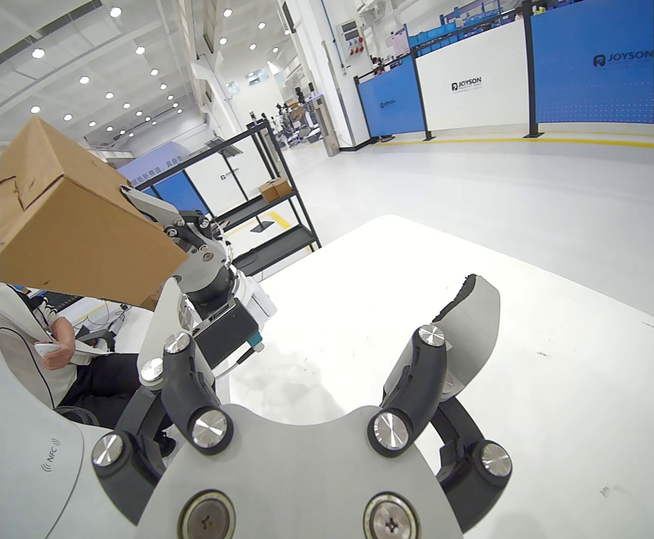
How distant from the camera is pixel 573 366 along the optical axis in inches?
11.06

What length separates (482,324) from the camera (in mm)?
77

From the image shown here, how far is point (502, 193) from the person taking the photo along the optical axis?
1.778 meters

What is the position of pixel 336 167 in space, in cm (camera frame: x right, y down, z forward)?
(41.0, -164.3, 407.4)

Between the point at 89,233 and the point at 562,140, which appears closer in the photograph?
the point at 89,233

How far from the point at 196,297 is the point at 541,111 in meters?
3.443

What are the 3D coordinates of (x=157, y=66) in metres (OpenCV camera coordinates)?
(-2.919, -3.835, 4.465)

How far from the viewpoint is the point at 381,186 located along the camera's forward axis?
2.753 metres

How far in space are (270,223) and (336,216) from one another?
99.8cm

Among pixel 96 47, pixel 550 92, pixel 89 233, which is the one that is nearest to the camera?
pixel 89 233

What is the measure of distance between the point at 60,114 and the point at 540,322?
671.3cm

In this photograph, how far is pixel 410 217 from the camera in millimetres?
2012

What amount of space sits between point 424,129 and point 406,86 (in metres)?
0.634

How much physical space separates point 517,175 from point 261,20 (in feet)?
18.375

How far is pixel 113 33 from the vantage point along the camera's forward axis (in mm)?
3397

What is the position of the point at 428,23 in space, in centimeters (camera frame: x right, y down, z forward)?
(176.9, -363.5, 332.3)

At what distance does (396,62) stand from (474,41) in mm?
1200

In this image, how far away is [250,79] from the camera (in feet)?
16.197

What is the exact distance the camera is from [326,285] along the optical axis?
2.030 feet

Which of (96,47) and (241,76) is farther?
(241,76)

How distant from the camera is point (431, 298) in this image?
457 millimetres

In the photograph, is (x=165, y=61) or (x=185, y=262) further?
(x=165, y=61)

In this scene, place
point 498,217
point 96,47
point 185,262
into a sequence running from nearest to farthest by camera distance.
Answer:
point 185,262 → point 498,217 → point 96,47
